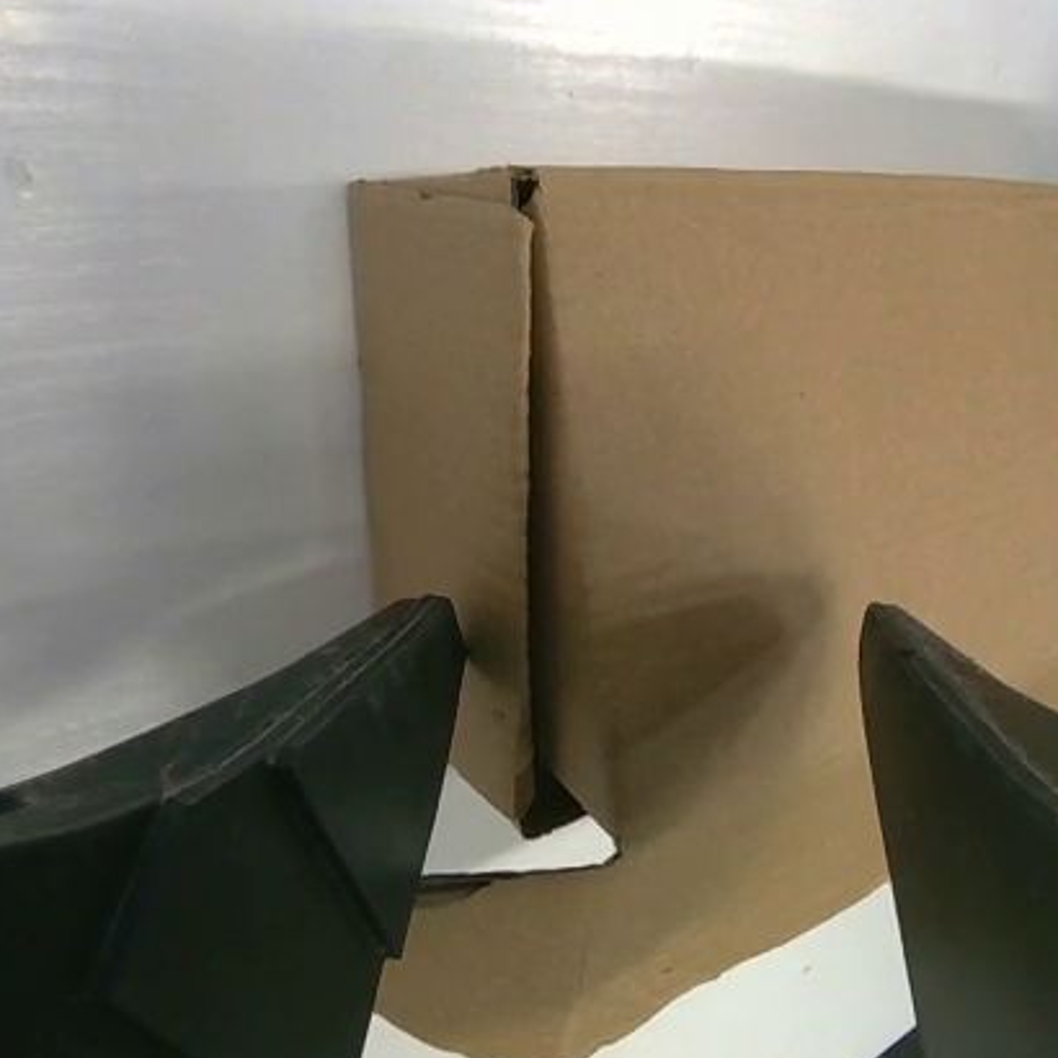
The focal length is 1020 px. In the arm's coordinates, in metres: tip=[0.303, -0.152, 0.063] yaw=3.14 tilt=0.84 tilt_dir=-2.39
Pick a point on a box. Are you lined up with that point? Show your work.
Box: pixel (690, 416)
Where the gripper would land if it went straight down: (646, 608)
Error right in the image ≈ 0.007 m
Error up in the image ≈ 0.028 m
Image right, in the arm's axes = (cos(yaw), sin(yaw)) = (cos(3.14), sin(3.14)) = (-1.000, 0.002)
Image up, in the arm's axes = (-sin(yaw), cos(yaw)) = (-0.002, -1.000)
Move = error right · image right + error up · image up = 0.007 · (-1.000, 0.002) + 0.028 · (-0.002, -1.000) = (-0.007, -0.028) m
Goal = tip + move = (0.303, -0.152) + (-0.007, -0.028) = (0.296, -0.180) m
Distance to move = √((-0.007)² + (-0.028)²) = 0.029 m
Lined up (within 0.02 m)? 0.029 ≥ 0.02, so no
